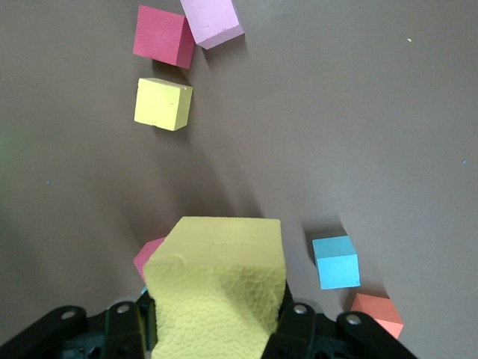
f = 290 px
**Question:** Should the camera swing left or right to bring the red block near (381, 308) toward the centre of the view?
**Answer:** Right.

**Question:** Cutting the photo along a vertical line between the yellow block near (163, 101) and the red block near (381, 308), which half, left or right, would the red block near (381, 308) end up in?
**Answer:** Right.

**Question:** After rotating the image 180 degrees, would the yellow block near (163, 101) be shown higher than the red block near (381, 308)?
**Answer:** No.

